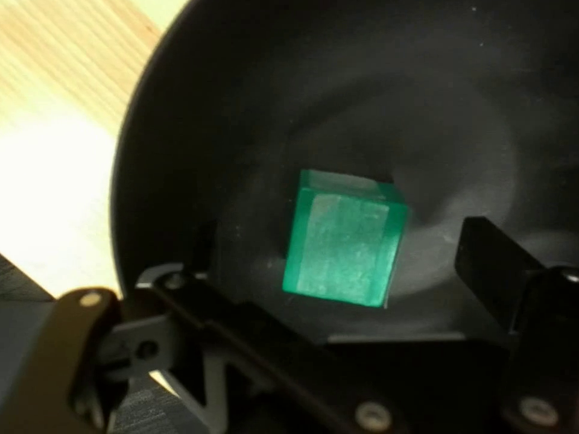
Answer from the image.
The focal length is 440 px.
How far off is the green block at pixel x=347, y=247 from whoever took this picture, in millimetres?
162 mm.
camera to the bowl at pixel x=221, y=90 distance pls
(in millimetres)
149 mm.
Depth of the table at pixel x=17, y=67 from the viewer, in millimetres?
182 mm.
